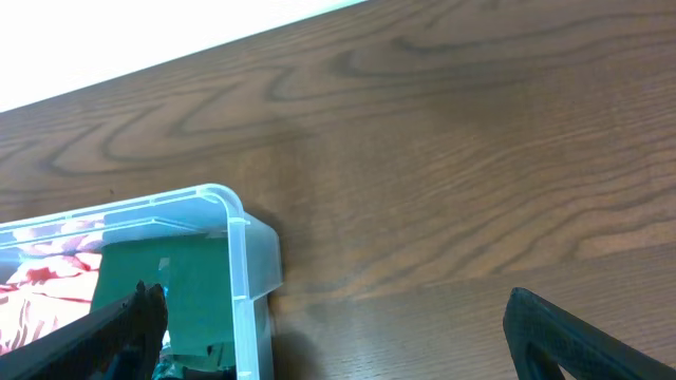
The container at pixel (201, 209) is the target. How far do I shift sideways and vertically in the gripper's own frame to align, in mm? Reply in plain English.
The sideways and vertical offset from the gripper's axis to the container at pixel (201, 209) is 117 millimeters to the left and 69 millimeters down.

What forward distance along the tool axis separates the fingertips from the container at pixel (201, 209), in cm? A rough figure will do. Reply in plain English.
The gripper's remaining advance to be level with the container at pixel (201, 209) is 19 centimeters.

